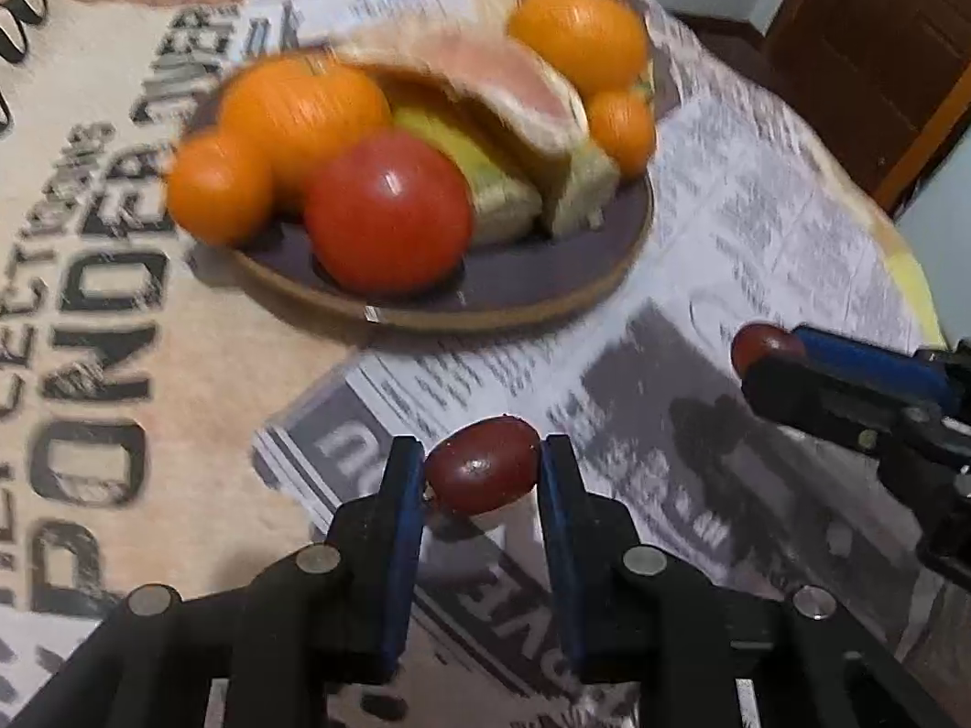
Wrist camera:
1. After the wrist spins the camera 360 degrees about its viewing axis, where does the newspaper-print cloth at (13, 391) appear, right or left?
Left
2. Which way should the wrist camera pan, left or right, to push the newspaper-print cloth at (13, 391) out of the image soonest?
Right
